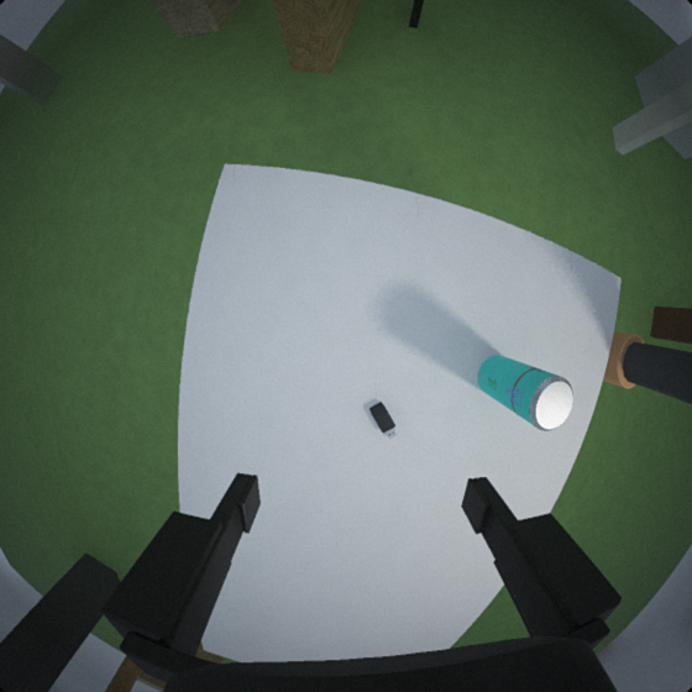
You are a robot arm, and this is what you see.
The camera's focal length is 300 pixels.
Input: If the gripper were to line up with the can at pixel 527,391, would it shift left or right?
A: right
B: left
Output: A
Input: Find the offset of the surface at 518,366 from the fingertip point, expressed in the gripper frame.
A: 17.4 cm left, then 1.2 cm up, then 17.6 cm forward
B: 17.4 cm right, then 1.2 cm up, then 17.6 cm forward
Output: B
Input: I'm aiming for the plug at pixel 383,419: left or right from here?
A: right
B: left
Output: A
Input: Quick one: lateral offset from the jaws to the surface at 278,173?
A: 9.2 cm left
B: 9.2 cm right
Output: A
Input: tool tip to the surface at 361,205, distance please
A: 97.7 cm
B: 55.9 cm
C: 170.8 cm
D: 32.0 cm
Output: D
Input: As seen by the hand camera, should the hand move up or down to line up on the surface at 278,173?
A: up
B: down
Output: A
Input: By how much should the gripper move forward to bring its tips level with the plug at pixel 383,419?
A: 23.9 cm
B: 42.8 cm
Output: A
